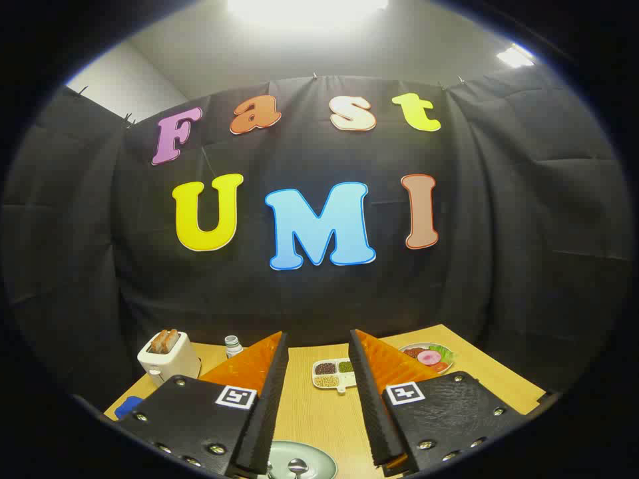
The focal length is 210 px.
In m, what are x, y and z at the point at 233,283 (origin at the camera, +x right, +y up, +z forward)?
(-0.219, -0.129, 0.509)

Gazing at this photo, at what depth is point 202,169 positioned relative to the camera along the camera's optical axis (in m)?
0.480

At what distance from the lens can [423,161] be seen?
1.647ft

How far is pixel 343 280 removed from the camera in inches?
20.32

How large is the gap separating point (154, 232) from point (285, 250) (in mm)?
396

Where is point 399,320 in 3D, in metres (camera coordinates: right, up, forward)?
(0.223, -0.257, 0.527)

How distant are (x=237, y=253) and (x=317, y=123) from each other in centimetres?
43.3

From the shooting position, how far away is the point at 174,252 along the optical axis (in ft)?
1.608

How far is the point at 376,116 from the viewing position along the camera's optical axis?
1.588 ft

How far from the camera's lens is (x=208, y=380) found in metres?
0.073

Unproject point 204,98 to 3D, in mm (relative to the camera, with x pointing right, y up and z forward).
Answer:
(-371, 528, 463)

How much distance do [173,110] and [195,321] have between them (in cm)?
78.6

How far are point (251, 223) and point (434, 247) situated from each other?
1.596 feet

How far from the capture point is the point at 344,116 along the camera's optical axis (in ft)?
1.586

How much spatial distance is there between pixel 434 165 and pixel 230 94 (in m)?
0.660

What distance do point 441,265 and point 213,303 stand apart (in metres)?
0.641

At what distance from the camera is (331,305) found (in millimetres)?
518

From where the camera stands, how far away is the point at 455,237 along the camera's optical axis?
20.77 inches
